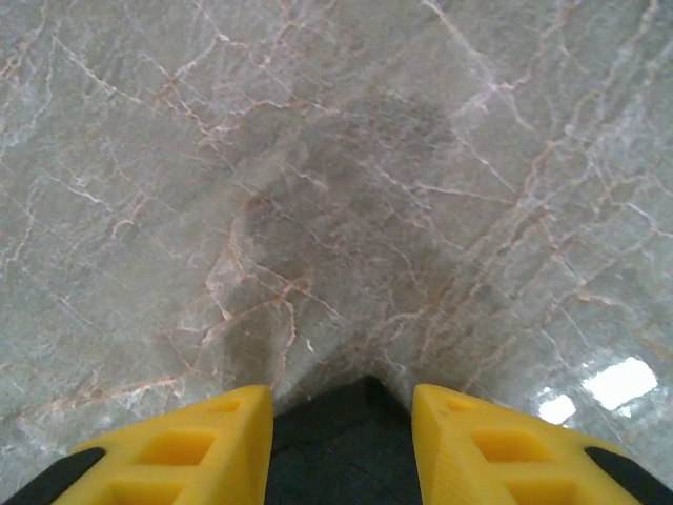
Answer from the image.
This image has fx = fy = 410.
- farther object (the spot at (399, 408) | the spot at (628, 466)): the spot at (399, 408)
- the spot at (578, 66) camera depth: 7.8 cm
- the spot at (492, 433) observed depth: 7.0 cm
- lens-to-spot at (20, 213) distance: 9.3 cm
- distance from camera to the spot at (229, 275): 9.2 cm
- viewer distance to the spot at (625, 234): 8.4 cm
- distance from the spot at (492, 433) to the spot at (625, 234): 5.0 cm
